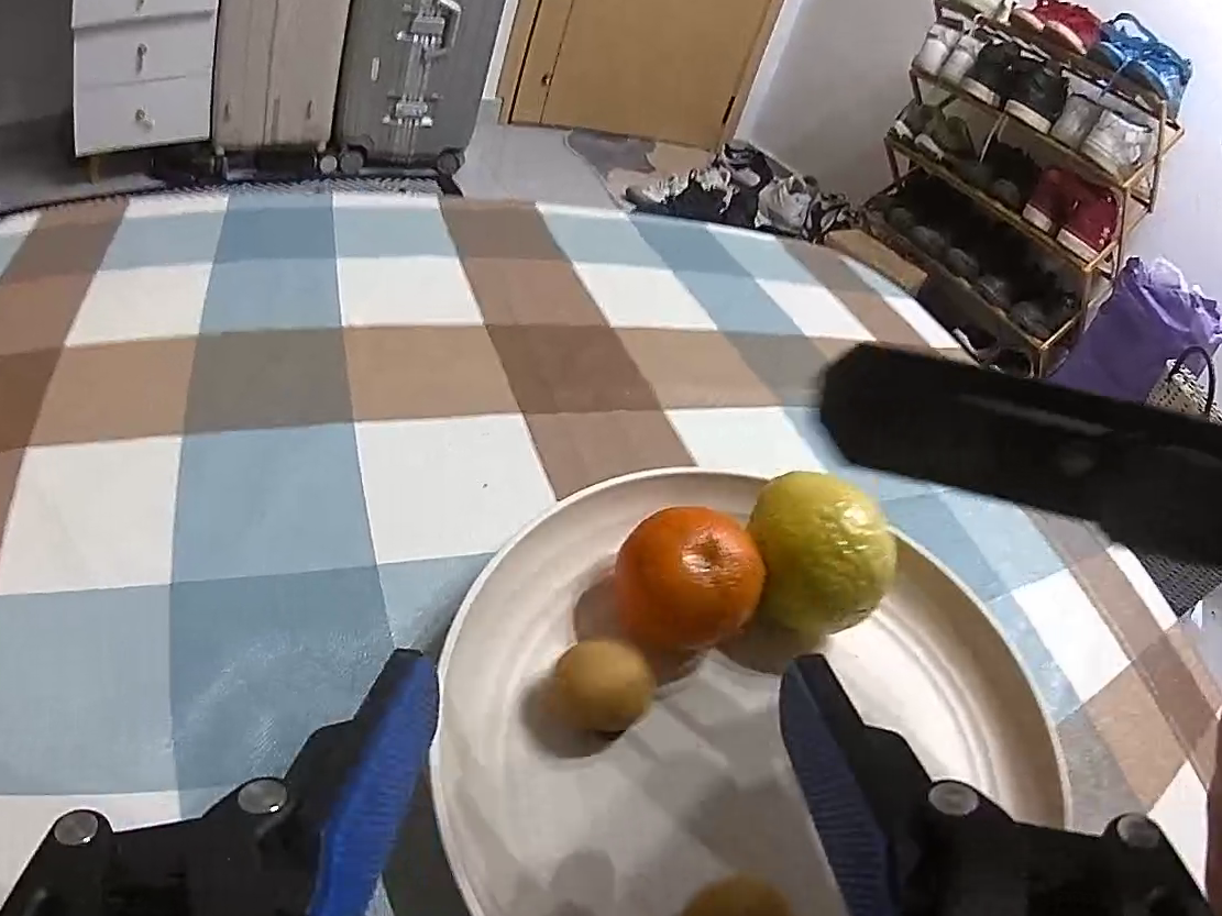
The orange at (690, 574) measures 4.2 cm across.
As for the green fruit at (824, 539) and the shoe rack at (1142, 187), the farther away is the shoe rack.
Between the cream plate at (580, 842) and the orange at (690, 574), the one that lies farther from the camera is the orange.
